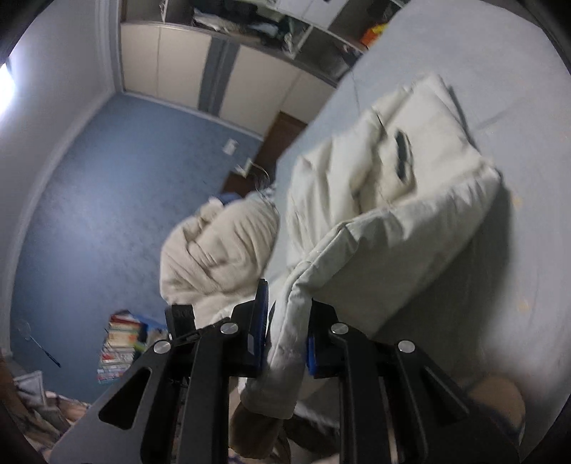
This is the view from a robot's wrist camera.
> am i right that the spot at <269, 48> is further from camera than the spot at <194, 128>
No.
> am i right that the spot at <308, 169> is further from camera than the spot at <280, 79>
No.
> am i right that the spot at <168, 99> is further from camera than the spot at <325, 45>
Yes.
